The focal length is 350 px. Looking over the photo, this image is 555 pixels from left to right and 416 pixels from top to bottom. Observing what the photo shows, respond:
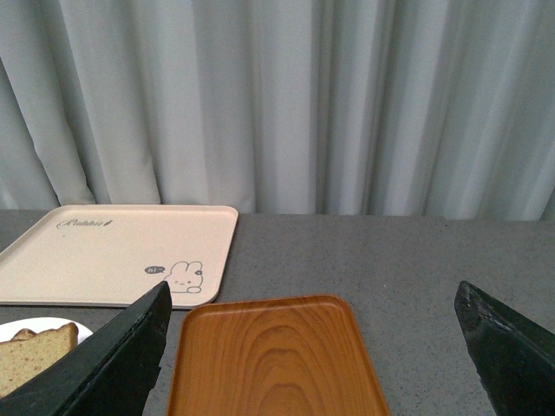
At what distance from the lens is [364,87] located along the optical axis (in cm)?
57.6

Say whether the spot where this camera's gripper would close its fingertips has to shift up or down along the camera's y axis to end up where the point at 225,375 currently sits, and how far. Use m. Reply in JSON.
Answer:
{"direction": "down", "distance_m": 0.159}

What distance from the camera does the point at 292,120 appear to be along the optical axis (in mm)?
602

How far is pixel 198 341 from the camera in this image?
0.420 metres

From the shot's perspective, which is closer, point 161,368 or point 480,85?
point 161,368

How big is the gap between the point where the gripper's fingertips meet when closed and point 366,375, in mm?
331

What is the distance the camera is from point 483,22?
0.540 metres

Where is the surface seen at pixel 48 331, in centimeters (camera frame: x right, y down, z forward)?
(-24.3, 12.6, 36.1)

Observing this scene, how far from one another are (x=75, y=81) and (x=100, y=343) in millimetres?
639

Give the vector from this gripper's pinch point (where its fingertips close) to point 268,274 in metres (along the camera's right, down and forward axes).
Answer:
(-0.022, 0.073, 0.430)

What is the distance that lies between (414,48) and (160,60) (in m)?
0.410

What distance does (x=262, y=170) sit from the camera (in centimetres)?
66.7

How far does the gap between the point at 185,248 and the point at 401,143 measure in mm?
429

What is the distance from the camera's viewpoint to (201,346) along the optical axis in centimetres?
41.4

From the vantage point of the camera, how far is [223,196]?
0.676m

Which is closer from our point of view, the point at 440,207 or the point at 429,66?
the point at 429,66

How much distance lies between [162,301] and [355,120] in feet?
1.874

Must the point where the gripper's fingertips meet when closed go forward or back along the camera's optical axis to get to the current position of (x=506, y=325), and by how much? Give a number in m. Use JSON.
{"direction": "back", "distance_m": 0.021}

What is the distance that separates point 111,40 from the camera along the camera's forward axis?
0.527 metres

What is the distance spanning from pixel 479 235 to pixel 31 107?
807 mm

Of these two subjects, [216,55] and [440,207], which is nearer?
[216,55]

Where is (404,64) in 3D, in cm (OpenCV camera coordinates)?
(21.4, -24.9, 57.9)

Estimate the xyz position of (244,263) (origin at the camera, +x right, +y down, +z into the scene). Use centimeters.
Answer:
(-5.3, 8.3, 55.4)

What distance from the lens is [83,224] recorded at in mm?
652

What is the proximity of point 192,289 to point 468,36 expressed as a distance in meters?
0.590

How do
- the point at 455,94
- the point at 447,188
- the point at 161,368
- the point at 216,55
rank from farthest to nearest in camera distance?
the point at 447,188 > the point at 455,94 > the point at 216,55 > the point at 161,368

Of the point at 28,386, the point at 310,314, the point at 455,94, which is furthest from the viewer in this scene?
the point at 455,94
